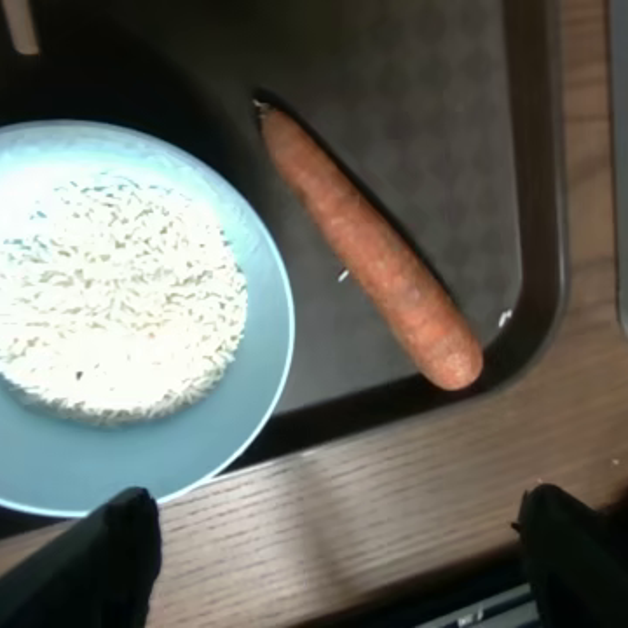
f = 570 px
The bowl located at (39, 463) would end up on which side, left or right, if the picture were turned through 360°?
left
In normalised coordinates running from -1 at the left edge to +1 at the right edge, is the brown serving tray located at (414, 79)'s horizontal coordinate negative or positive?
positive
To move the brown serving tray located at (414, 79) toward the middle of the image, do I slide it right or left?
left
